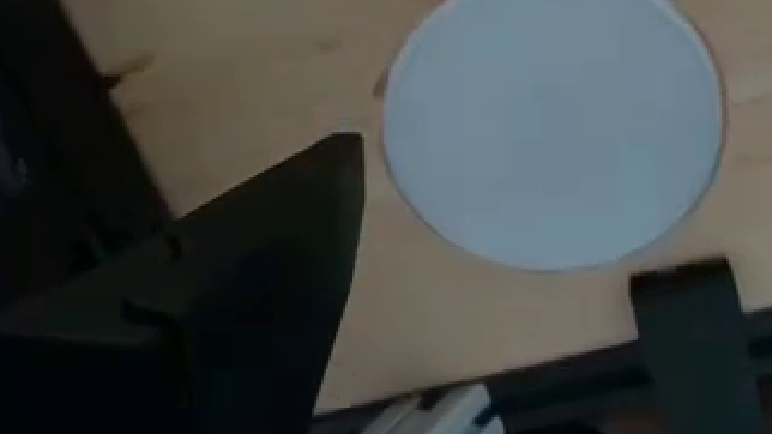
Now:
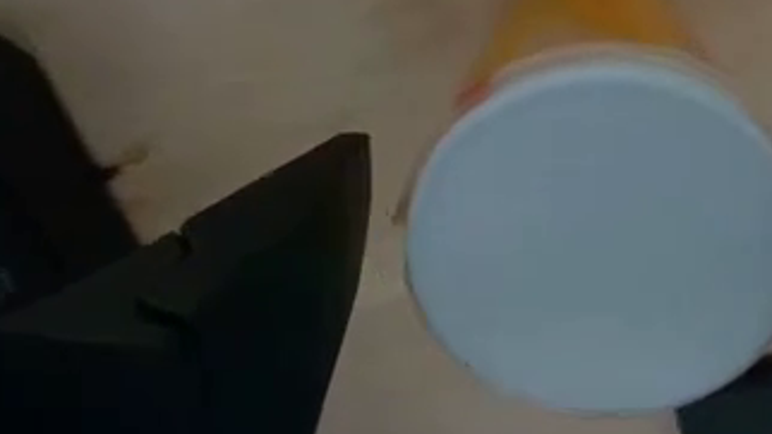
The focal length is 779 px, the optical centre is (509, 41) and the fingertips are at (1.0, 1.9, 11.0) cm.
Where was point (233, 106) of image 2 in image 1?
[230, 21]
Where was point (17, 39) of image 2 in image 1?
out of view
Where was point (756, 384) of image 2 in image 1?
[706, 283]
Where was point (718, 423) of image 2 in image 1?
[670, 320]
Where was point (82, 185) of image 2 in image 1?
[87, 93]
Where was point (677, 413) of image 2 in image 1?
[631, 300]
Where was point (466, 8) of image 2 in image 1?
out of view
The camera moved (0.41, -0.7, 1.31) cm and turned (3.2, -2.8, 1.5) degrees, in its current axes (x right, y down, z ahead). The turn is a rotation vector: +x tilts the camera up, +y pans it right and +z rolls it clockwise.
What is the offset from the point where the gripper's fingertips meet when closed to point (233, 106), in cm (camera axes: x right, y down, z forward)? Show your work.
Match in image 1: (230, 21)
Lens distortion: small
Without the rotation = (230, 21) rotated by (-3.2, 2.8, -1.5) degrees = (272, 71)
Parallax in x = 272 − 233 = 39 px
Pixels from centre = 272 − 509 = -237 px
Depth = (focal length × move right − pixels from centre × move ahead) ÷ parallax = (779 × 0.41 − (-237) × 1.31) ÷ 39 = (319.39 − (-310.47)) ÷ 39 = 629.86 ÷ 39 = 16.2 cm
Right of the camera = (x − centre x) × depth ÷ focal length = (233 − 509) × 16.2 ÷ 779 = -5.7 cm
Down from the camera = (y − centre y) × depth ÷ focal length = (106 − 41) × 16.2 ÷ 779 = 1.4 cm
Offset = (right, down, depth) − fingertips = (-5.7, 1.4, 16.2) − (1.0, 1.9, 11.0) = (-6.7, -0.5, 5.2) cm
Would the fingertips close on that exact spot? no
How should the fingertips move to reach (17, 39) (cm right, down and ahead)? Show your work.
Match in image 1: out of view, so can't triangulate
Depth ≈ 15.3 cm
Right of the camera = (x − centre x) × depth ÷ focal length = (17 − 509) × 15.3 ÷ 779 = -9.7 cm
Down from the camera = (y − centre y) × depth ÷ focal length = (39 − 41) × 15.3 ÷ 779 = 0.0 cm
Offset = (right, down, depth) − fingertips = (-9.7, 0.0, 15.3) − (1.0, 1.9, 11.0) = (-10.7, -1.9, 4.3) cm
Would the fingertips close on that exact spot? no
